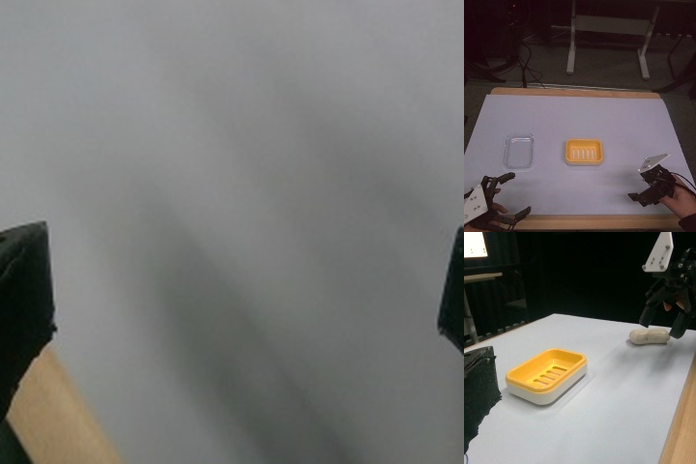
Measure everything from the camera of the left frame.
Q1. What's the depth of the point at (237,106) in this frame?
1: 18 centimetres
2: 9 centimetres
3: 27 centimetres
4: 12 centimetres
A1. 1

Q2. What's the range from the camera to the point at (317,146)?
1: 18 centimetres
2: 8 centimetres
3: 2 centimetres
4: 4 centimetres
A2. 1

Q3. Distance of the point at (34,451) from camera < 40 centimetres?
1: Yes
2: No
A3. 1

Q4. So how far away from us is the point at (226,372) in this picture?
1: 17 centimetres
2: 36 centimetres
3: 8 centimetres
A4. 1

